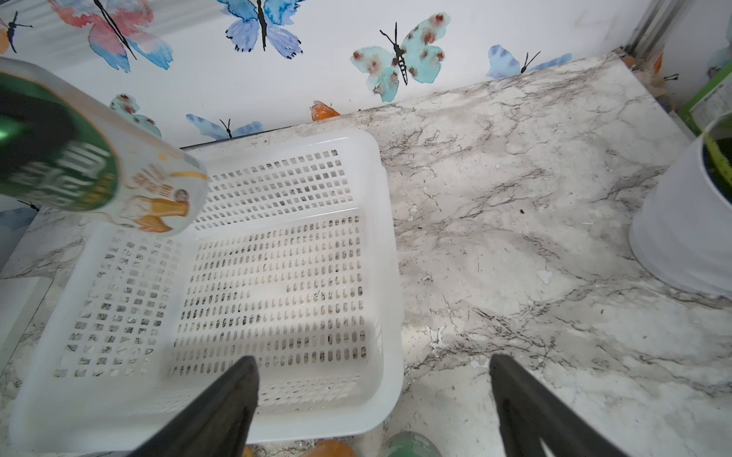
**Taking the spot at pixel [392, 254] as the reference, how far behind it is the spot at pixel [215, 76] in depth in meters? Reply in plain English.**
Relative to the camera, the spot at pixel [215, 76] is deeper than the spot at pixel [392, 254] by 0.206 metres.

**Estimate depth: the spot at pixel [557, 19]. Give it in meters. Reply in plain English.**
From where the picture was taken, the spot at pixel [557, 19] is about 0.364 metres away.

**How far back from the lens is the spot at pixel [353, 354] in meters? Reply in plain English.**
Relative to the camera, the spot at pixel [353, 354] sits at a depth of 0.276 metres.

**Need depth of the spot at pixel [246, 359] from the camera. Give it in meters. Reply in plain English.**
Seen from the camera, the spot at pixel [246, 359] lies at a depth of 0.092 metres.

